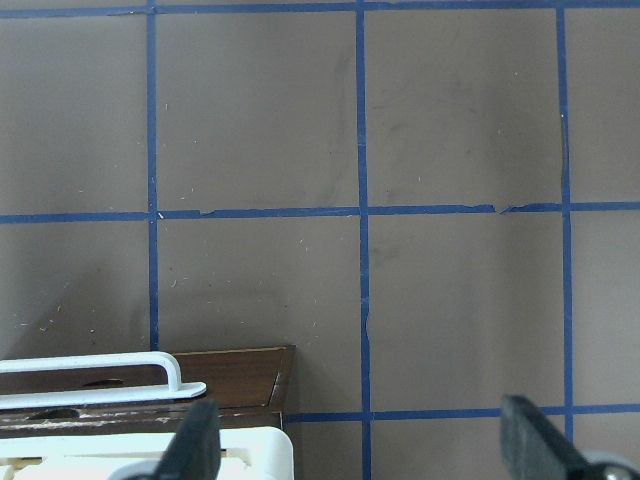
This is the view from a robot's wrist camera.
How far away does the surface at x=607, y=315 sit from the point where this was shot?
It's roughly 54.3 cm from the lens.

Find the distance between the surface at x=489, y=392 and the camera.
54.2 cm.

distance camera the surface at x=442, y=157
Around 54.2 cm.

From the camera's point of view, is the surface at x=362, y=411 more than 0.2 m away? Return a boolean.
True

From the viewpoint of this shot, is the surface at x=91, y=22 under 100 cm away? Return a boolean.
True

